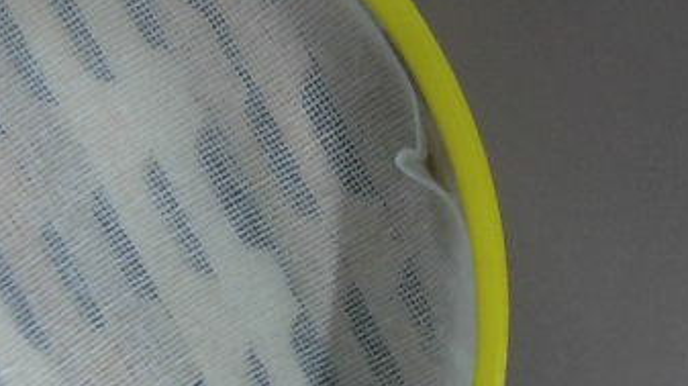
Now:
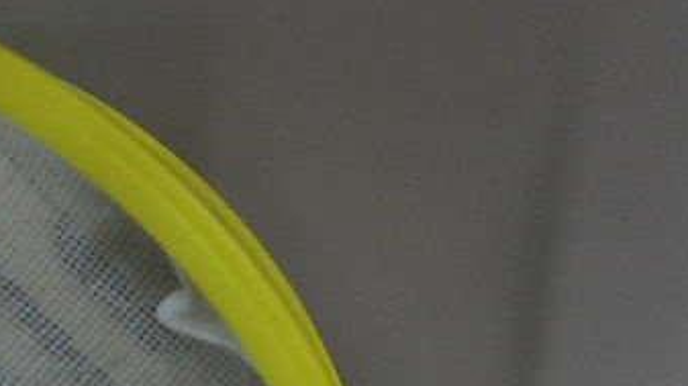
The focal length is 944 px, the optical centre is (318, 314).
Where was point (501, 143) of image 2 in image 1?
[572, 20]
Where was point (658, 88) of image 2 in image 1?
out of view
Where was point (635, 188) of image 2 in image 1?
out of view
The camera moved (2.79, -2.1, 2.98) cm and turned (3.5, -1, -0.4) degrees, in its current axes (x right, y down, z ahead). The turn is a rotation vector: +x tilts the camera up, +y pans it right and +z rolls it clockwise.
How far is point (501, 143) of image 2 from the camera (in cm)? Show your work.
Same point in image 1: (572, 20)
Lens distortion: small
Corrected for the turn = (572, 20) rotated by (-3.5, 1, 0.4) degrees = (587, 83)
Shift in x = 587 - 501 = 86 px
Pixels from centre = 587 - 318 = 269 px
Depth = (focal length * move right - pixels from centre * move ahead) / shift = (944 * 2.79 - 269 * 2.98) / 86 = (2633.76 - 801.62) / 86 = 1832.14 / 86 = 21.3 cm
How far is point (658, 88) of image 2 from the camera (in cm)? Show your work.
Same point in image 1: out of view, so can't triangulate
Estimated depth ~ 21.0 cm
